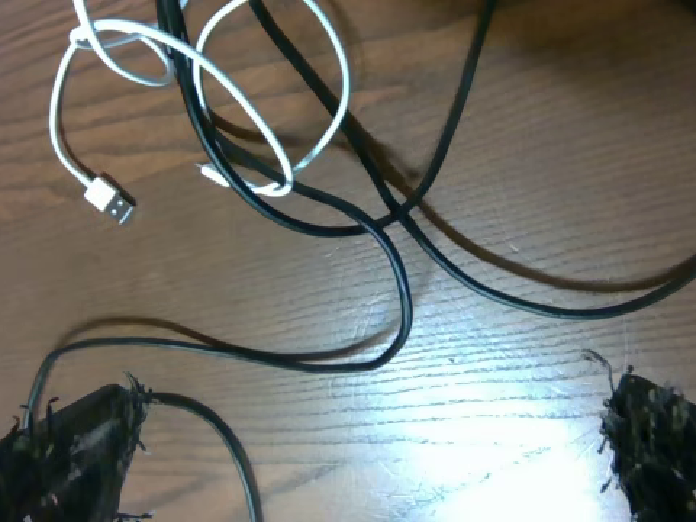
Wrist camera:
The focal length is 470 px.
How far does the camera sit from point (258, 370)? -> 10 inches
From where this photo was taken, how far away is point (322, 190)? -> 9 inches
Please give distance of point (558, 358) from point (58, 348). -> 11 inches
